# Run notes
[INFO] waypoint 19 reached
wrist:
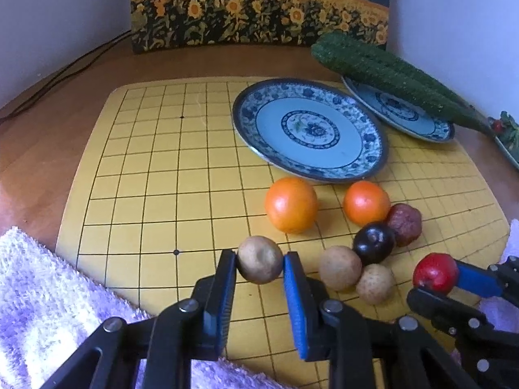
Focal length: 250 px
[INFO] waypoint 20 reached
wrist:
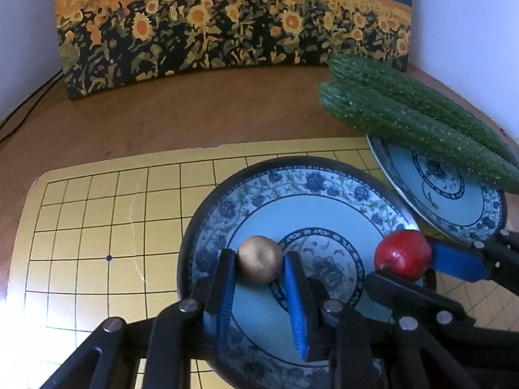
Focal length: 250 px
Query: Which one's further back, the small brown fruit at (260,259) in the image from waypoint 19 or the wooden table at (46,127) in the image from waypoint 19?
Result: the wooden table
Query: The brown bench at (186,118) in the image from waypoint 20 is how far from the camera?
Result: 204 mm
